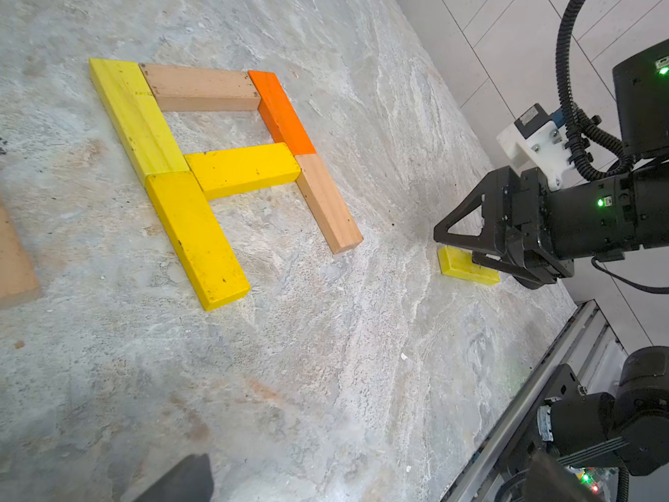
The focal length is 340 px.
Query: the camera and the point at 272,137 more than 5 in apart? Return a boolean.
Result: True
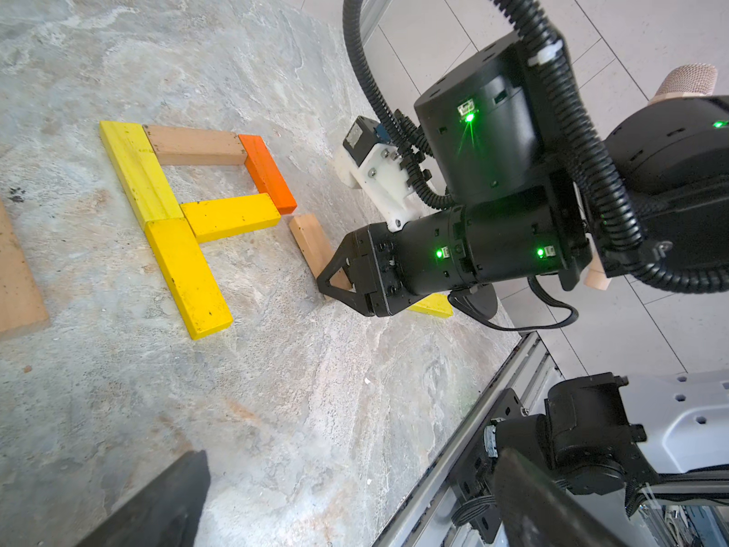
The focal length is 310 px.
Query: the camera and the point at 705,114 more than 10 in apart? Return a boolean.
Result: False
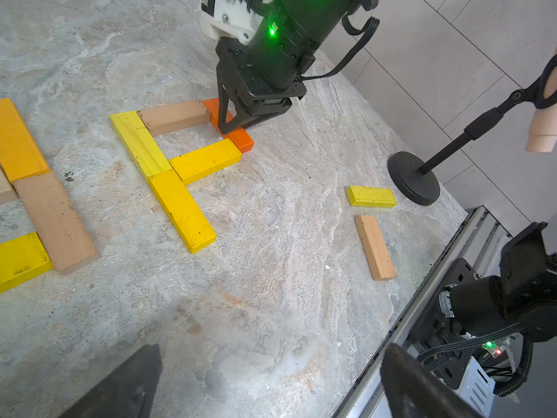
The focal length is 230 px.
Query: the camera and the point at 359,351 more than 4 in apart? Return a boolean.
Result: True
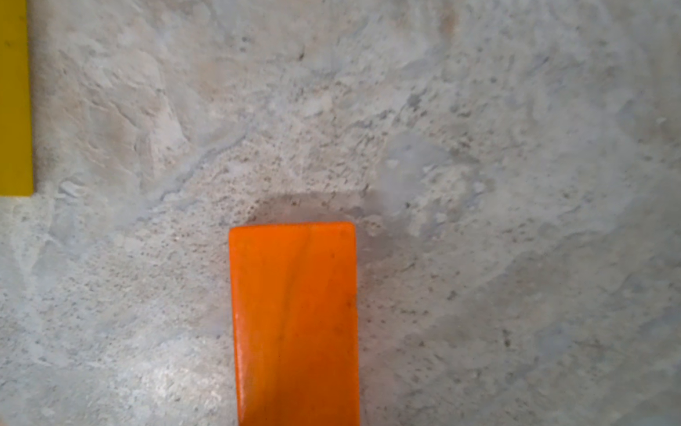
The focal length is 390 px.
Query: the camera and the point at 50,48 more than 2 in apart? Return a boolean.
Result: True
